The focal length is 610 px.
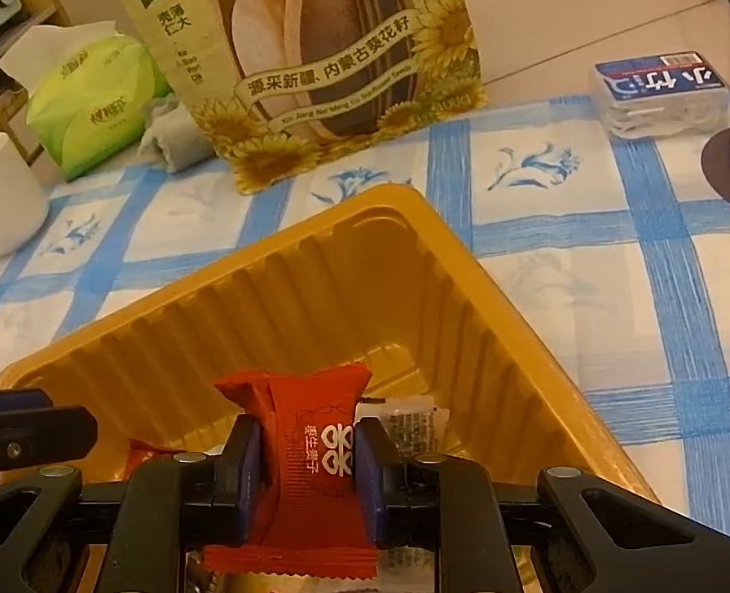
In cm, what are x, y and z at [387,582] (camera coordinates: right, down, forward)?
(0.9, 9.6, 18.9)

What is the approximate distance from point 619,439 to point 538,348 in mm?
73

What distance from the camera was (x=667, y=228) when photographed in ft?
0.953

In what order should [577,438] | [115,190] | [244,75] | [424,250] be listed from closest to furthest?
[577,438]
[424,250]
[244,75]
[115,190]

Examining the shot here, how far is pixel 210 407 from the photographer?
11.00 inches

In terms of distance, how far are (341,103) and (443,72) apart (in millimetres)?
73

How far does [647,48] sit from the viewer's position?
41.2 cm

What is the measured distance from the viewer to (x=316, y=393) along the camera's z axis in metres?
0.147

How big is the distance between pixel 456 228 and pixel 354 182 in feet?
0.286

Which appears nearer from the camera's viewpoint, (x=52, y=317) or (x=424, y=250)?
(x=424, y=250)

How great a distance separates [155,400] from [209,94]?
0.192 m

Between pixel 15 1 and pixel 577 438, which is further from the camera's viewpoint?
pixel 15 1

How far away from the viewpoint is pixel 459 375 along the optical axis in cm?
23.5

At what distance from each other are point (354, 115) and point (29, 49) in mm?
330

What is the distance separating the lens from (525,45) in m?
0.456

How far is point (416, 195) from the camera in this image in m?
0.257

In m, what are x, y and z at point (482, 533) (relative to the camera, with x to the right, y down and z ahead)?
(0.016, 0.031, 0.074)

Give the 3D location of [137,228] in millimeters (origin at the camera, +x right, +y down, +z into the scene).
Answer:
(-164, -49, 418)

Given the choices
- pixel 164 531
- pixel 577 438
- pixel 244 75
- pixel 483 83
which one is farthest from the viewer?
pixel 483 83

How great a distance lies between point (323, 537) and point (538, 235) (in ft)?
0.732

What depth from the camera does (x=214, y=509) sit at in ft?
0.286

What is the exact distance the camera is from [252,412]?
0.480 feet

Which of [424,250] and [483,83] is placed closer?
[424,250]
